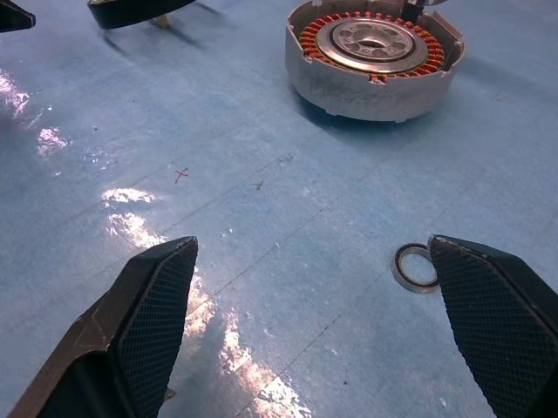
(1) What's the z-distance of the spot at pixel x=200, y=303 from the camera in centimetres?
Solution: Maybe 13.0 cm.
(2) Between the spot at pixel x=225, y=361 and the spot at pixel x=482, y=125, which is at greater depth?
Solution: I'd go with the spot at pixel x=482, y=125.
(3) Is the spot at pixel x=452, y=246 at a shallower depth than the spot at pixel x=364, y=143? True or false?
Solution: true
(4) Am I right that the spot at pixel x=187, y=123 is closer to the camera than the spot at pixel x=414, y=243, or not? True or false?
Solution: false
(5) How far is the spot at pixel x=187, y=123 from the spot at pixel x=414, y=243 in centimetres?
Solution: I get 13.4 cm.
(6) What is the true 3D distance from the spot at pixel x=225, y=361 to the spot at pixel x=482, y=125 in centimetres?
Solution: 19.0 cm
